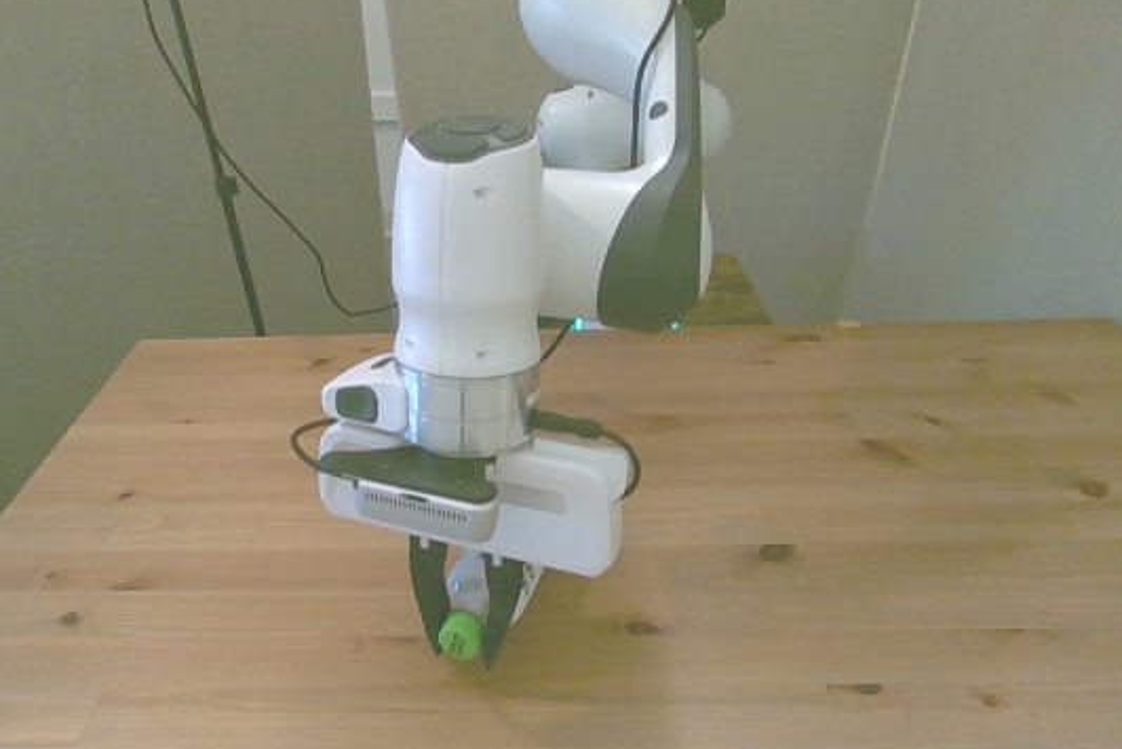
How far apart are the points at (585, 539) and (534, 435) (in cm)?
6.8
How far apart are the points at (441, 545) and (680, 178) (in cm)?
27.9
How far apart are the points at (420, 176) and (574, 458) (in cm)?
18.0
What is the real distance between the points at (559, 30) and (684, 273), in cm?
23.4
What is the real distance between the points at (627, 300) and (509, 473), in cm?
12.5
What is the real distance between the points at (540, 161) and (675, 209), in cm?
9.2
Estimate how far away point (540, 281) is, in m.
0.455
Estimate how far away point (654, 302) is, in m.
0.486
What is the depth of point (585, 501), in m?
0.473
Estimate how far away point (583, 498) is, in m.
0.473
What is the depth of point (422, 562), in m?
0.546
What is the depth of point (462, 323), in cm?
43.9
